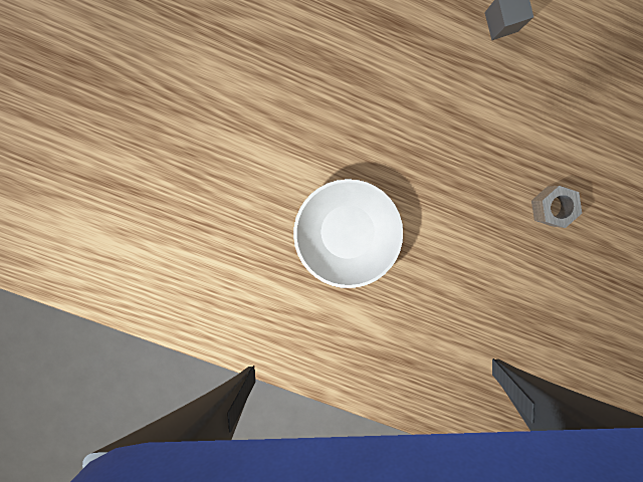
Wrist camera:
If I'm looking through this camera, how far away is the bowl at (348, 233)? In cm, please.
35.8 cm or so.

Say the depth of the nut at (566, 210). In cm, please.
Its depth is about 33.7 cm.

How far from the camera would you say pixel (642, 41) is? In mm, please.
Close to 322 mm.

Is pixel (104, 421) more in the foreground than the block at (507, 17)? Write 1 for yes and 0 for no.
0

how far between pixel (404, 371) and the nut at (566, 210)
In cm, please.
They're about 24.7 cm apart.

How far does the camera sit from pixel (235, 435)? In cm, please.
It's about 131.0 cm away.

